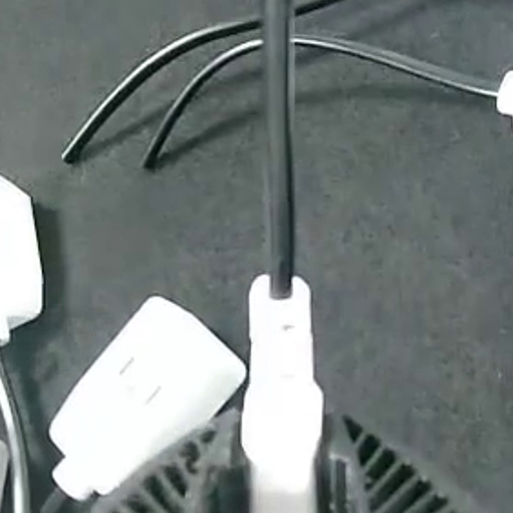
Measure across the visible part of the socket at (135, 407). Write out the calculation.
Actual size ≈ 5.7 cm
Opposite edges: (62, 490), (206, 328)
Size in pixels = √((206 − 62)² + (490 − 328)²) = 217 px
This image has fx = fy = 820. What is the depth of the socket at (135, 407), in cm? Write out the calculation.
Depth = focal length × actual size ÷ size in pixels = 820 × 5.7 ÷ 217 = 21.5 cm
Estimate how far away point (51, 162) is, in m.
0.279
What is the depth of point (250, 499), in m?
0.122
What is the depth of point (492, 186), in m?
0.217
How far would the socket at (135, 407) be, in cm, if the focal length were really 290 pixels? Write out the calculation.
Depth = focal length × actual size ÷ size in pixels = 290 × 5.7 ÷ 217 = 7.6 cm
